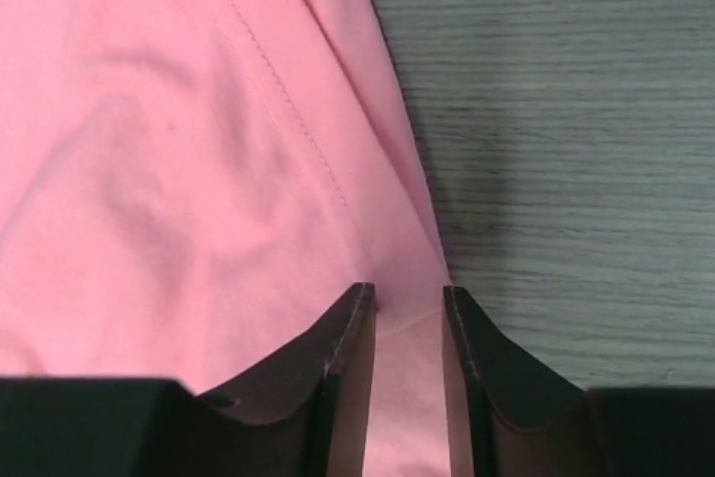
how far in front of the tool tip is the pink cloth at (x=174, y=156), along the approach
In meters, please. around 0.037m
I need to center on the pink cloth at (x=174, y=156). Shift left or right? left
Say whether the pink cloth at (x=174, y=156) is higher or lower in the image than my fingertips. higher
